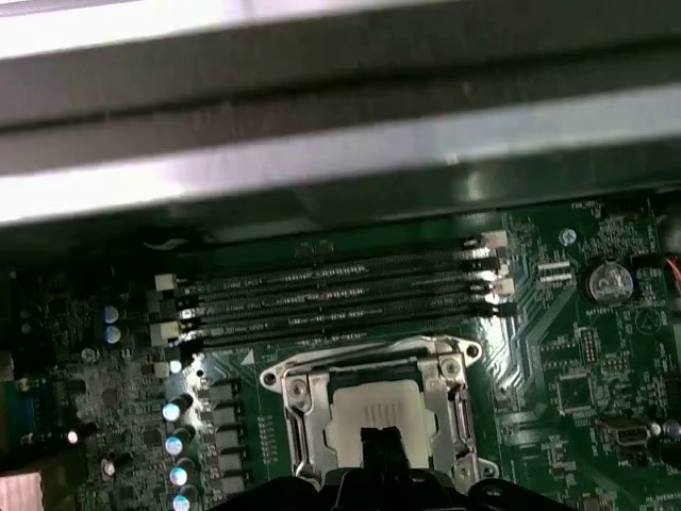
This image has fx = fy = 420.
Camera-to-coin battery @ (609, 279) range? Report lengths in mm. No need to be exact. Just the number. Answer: 190
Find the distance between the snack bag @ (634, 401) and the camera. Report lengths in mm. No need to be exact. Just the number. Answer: no snack bag in this image
